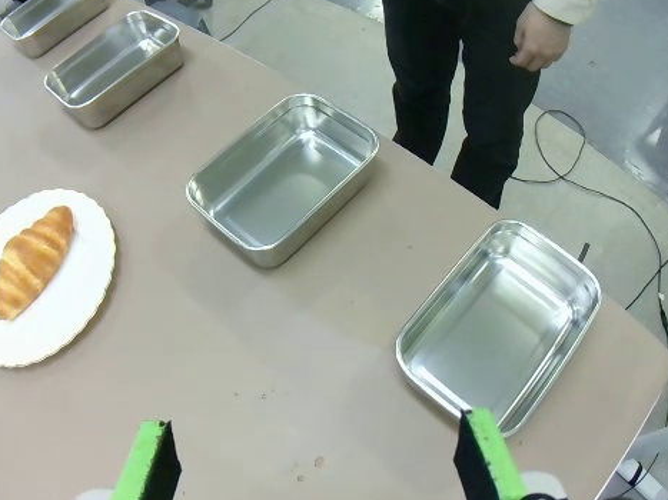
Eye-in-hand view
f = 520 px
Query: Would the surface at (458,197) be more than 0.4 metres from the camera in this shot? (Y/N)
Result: Y
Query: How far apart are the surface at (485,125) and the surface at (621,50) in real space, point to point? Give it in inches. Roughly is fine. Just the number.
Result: 59
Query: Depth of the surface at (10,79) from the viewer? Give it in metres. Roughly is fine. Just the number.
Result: 0.72
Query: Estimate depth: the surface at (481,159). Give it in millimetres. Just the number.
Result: 1212
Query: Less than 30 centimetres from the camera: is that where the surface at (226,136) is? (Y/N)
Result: N
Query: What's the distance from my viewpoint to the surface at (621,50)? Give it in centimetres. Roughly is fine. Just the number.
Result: 199
